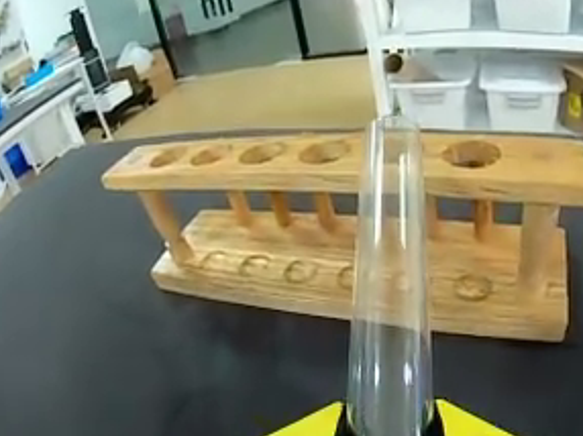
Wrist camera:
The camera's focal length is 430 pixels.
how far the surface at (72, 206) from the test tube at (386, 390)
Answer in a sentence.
Measured in 3D, the distance from the surface at (72, 206) to the test tube at (386, 390) is 0.434 metres.
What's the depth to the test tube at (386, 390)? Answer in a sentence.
From the lens, the test tube at (386, 390) is about 0.092 metres away.
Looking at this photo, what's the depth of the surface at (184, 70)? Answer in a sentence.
The camera sees the surface at (184, 70) at a depth of 4.013 metres.
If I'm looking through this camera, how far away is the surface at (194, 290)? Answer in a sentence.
The camera sees the surface at (194, 290) at a depth of 0.257 metres.
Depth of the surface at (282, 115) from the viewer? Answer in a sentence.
Along the camera's viewing axis, the surface at (282, 115) is 2.586 metres out.
